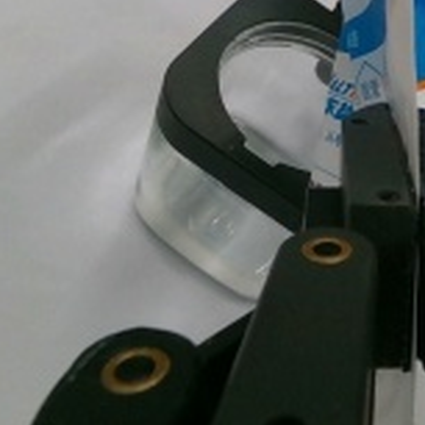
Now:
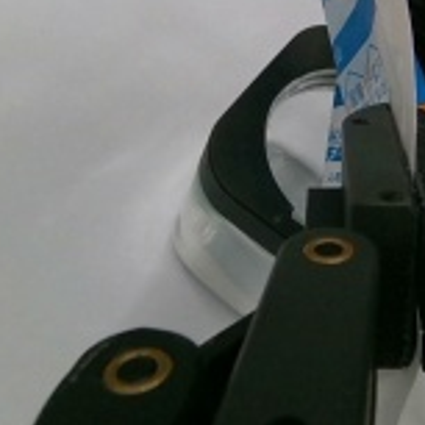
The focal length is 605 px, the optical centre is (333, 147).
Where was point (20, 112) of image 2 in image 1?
out of view
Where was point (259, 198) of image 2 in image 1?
[213, 131]
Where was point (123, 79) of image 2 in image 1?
[84, 56]
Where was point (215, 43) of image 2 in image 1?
[174, 24]
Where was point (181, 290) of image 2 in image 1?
[143, 251]
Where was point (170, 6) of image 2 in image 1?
out of view
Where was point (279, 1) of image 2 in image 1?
out of view
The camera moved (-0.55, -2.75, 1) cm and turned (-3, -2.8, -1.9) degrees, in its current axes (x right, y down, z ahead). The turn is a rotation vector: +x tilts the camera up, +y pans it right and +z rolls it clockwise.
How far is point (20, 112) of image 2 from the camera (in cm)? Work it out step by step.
In image 1: out of view, so can't triangulate
Depth by eye ≈ 22.9 cm
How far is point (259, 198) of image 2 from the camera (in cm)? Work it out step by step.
In image 1: (213, 131)
Lens distortion: small
Corrected for the turn = (213, 131) rotated by (3, 2.8, 1.9) degrees = (244, 96)
Parallax in y = 96 - 198 = -102 px
Pixels from centre = 96 - 147 = -51 px
Depth = (focal length * move down - pixels from centre * move ahead) / parallax = (605 * (-2.75) - (-51) * 1) / (-102) = (-1663.75 - (-51)) / (-102) = -1612.75 / (-102) = 15.8 cm
